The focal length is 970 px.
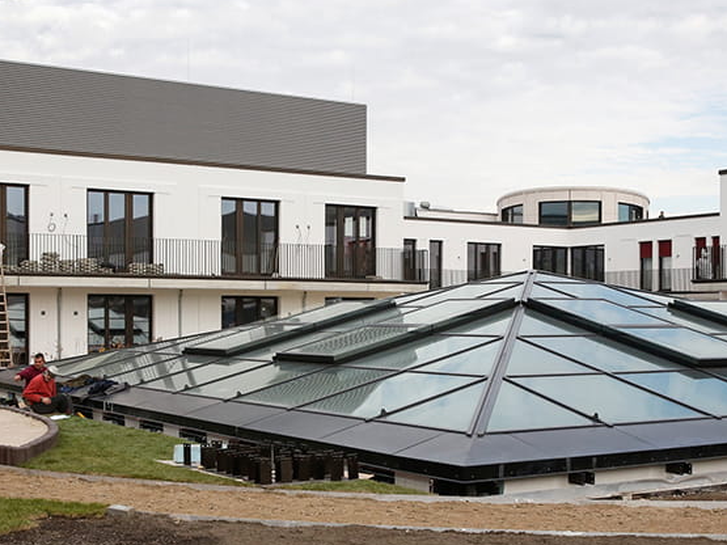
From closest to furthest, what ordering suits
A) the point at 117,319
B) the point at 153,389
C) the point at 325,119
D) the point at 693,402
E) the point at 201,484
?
the point at 201,484, the point at 693,402, the point at 153,389, the point at 117,319, the point at 325,119

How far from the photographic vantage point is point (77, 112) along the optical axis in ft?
126

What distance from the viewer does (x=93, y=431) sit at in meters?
12.7

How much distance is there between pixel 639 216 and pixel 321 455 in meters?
49.0

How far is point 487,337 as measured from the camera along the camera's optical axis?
12.4 m

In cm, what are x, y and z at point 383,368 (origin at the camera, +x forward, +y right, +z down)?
(1206, 24, 119)

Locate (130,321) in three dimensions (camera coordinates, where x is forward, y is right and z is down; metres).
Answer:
(30.49, -7.33, 1.55)

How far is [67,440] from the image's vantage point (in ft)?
38.9

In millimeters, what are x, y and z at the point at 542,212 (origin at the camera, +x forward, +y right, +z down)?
(53435, 9800, -3257)

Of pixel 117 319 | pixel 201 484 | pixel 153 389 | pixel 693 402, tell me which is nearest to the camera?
pixel 201 484

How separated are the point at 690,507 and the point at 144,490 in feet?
15.6

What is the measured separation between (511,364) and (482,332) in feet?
5.15

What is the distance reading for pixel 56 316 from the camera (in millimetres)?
28971

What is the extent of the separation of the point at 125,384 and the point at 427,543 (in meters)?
9.32

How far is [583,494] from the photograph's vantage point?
29.3 feet

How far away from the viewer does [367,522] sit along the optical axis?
7.44 meters

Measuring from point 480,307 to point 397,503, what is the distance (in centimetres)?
603

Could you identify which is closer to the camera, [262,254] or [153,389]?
[153,389]

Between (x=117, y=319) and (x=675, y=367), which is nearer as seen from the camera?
(x=675, y=367)

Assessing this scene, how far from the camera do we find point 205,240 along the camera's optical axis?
32085 millimetres

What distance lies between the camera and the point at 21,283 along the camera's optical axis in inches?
1078

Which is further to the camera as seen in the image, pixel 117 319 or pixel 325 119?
pixel 325 119

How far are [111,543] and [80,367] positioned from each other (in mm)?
11924
